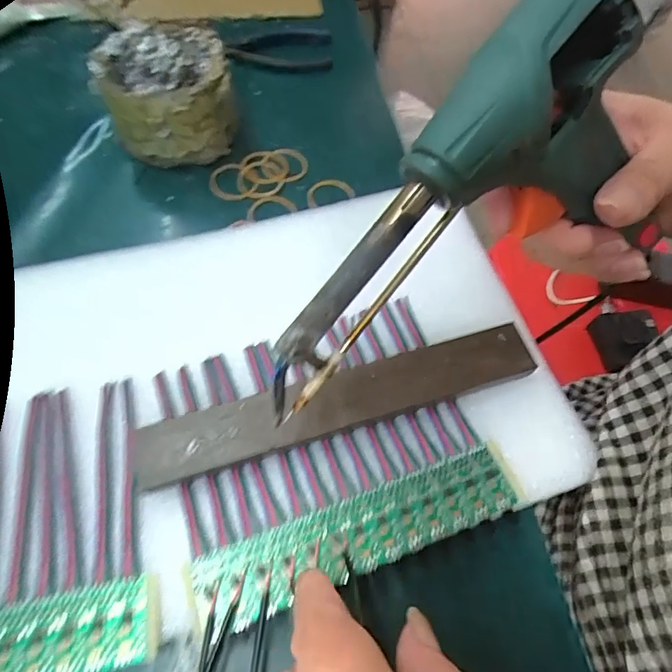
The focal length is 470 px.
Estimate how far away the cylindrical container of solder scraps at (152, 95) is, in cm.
32.5
